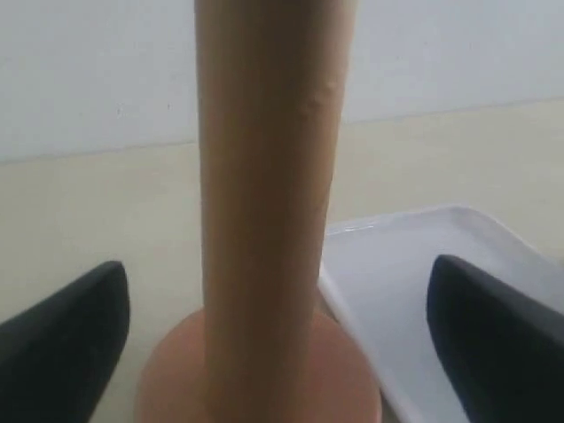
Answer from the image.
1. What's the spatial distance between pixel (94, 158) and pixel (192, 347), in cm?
31.3
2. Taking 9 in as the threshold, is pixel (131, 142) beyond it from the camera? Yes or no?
Yes
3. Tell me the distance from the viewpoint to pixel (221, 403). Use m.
0.222
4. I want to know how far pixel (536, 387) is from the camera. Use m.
0.077
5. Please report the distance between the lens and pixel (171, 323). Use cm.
29.7
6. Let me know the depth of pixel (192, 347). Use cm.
25.2
